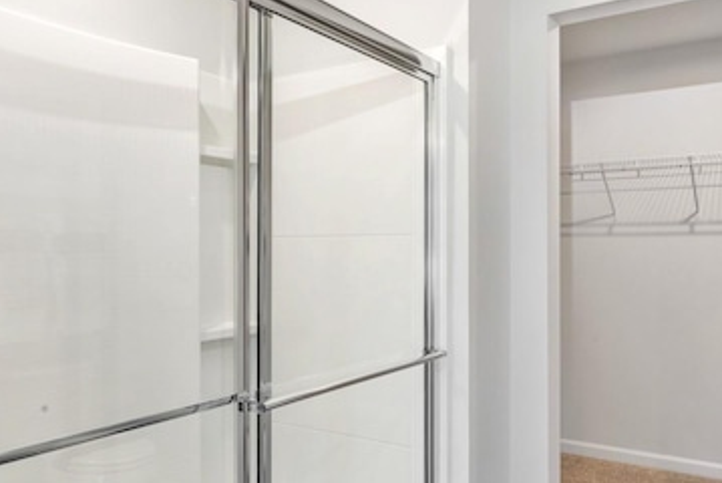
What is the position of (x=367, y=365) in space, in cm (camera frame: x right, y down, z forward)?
(2, 34, 174)

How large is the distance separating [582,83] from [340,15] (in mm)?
2476

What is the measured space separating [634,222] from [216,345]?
110 inches

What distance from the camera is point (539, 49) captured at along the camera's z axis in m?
2.08

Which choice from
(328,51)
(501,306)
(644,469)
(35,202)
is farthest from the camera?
(644,469)

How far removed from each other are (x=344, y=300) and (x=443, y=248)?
0.38 metres

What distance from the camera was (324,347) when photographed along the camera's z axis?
1.63m

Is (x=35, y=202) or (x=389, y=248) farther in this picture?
(x=389, y=248)

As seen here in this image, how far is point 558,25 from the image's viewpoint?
2.11 metres

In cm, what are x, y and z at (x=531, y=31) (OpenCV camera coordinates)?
(59, -71, 210)

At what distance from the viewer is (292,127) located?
1536 millimetres

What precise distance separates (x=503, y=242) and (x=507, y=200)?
15 cm

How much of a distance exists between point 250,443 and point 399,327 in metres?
0.59

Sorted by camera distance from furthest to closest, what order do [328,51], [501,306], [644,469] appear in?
[644,469], [501,306], [328,51]

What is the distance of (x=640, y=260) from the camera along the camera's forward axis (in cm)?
341

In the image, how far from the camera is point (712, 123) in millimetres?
3171

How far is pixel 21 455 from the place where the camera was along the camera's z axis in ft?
3.79

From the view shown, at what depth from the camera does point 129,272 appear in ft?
4.43

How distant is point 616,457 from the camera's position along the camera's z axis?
11.4 ft

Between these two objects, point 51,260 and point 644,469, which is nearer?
point 51,260

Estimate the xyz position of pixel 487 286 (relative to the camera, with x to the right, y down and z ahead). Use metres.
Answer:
(0.42, 0.15, 1.99)

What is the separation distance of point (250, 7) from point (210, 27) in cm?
9

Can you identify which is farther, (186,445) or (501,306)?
(501,306)
